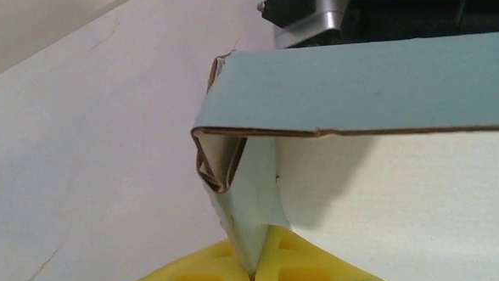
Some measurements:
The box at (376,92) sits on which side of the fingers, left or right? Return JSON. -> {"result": "right"}
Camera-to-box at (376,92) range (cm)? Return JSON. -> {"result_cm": 5.5}
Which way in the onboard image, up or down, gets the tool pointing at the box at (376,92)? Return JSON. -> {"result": "up"}
